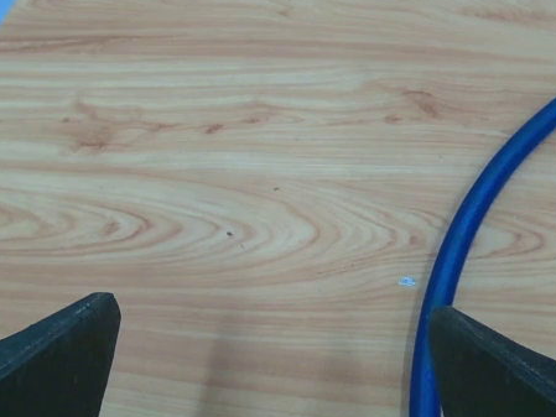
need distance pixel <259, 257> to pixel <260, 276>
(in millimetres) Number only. 10
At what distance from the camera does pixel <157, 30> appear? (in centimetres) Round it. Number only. 35
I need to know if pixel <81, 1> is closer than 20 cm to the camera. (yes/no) No.
